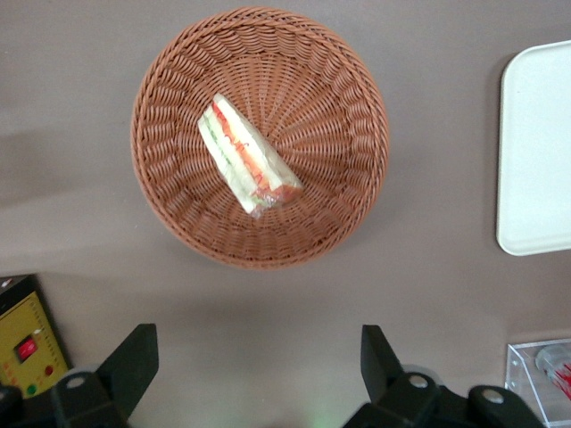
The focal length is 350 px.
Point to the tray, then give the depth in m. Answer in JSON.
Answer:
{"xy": [541, 152], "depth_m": 0.439}

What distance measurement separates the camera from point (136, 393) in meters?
0.127

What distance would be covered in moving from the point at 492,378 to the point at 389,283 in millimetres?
253

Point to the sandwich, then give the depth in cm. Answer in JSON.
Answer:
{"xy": [245, 155], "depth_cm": 34.9}

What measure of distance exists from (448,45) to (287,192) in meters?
0.256

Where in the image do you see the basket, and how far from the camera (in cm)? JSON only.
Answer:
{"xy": [343, 94], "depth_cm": 39.7}

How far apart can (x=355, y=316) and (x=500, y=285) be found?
0.217m

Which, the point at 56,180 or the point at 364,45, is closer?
the point at 364,45

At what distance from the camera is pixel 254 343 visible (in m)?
0.543

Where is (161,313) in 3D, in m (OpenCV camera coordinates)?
(-0.193, 0.145, 0.527)

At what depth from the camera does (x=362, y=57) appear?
407 millimetres

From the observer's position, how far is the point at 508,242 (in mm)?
478

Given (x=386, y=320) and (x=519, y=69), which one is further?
(x=386, y=320)

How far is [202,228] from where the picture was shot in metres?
0.443

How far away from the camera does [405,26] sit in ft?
1.298

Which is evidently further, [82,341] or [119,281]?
[82,341]

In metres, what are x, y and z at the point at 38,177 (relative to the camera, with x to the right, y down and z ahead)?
(-0.333, -0.055, 0.459)

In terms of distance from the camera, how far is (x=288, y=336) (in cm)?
53.8

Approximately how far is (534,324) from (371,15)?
50.1cm

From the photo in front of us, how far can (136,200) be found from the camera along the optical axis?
468mm
